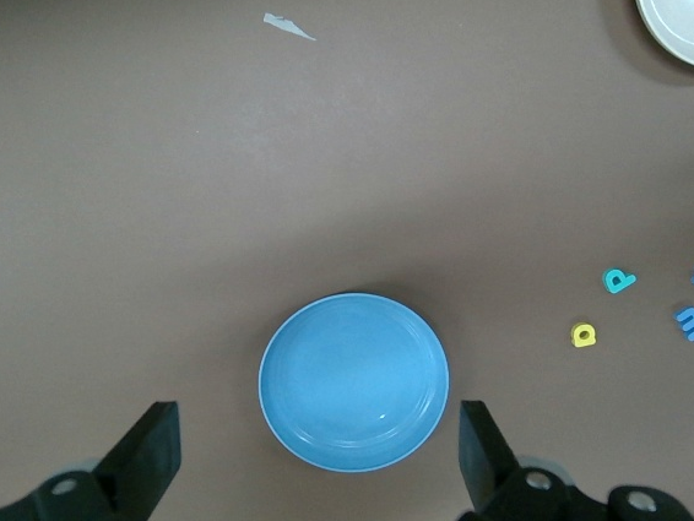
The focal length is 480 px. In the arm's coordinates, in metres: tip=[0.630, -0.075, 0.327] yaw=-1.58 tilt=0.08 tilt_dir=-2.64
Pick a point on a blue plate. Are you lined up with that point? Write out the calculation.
Blue plate: pixel (353, 368)
Going straight down, the gripper lands at: (327, 240)
Error right in the picture ≈ 0.023 m
Error up in the picture ≈ -0.138 m
Picture right, in the arm's axes = (cos(yaw), sin(yaw)) = (cos(-1.58), sin(-1.58)) = (-0.009, -1.000)
Picture up, in the arm's axes = (-sin(yaw), cos(yaw)) = (1.000, -0.009)
Move = error right · picture right + error up · picture up = 0.023 · (-0.009, -1.000) + (-0.138) · (1.000, -0.009) = (-0.138, -0.022) m
New position = tip + move = (0.630, -0.075) + (-0.138, -0.022) = (0.492, -0.097) m
Distance to move = √((-0.138)² + (-0.022)²) = 0.140 m
Lined up (within 0.02 m)? 0.140 ≥ 0.02, so no
